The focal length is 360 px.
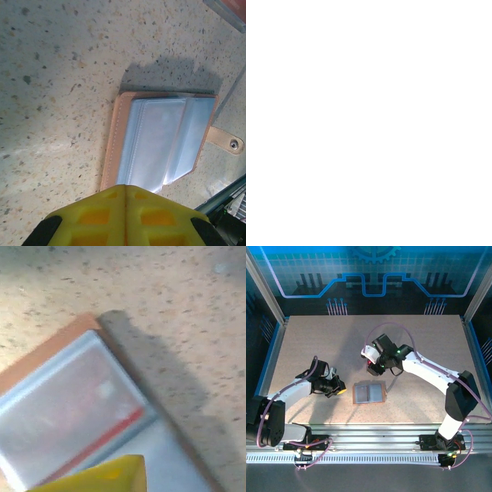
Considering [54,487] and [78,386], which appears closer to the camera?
[54,487]

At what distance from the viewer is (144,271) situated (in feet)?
0.795

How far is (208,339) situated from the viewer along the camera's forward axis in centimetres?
23.1

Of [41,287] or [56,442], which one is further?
[41,287]

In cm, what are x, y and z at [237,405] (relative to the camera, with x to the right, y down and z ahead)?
(7.3, 2.4, 22.5)

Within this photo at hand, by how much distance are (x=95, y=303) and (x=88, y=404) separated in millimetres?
68

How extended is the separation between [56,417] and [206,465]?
0.098 metres

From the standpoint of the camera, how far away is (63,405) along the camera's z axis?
9.25 inches

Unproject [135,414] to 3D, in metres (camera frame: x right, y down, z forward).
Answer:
(0.008, 0.028, 0.226)

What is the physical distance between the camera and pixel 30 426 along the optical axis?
0.239 metres

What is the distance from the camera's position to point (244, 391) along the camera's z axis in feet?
0.736

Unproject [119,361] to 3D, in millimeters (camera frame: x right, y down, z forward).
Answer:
(-1, -5, 234)

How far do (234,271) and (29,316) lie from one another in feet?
0.466

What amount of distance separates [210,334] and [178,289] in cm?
3.7

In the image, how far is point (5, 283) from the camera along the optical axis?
10.29 inches

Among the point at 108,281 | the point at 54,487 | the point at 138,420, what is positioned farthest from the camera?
the point at 108,281

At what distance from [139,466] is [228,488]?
0.526ft

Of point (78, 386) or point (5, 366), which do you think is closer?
point (78, 386)

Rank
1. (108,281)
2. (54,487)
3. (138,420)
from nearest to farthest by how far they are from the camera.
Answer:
(54,487) → (138,420) → (108,281)

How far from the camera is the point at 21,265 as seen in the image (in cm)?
26.0

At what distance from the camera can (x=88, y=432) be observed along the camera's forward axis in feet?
0.757

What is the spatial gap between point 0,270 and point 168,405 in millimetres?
149

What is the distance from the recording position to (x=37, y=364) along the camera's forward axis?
0.244 m
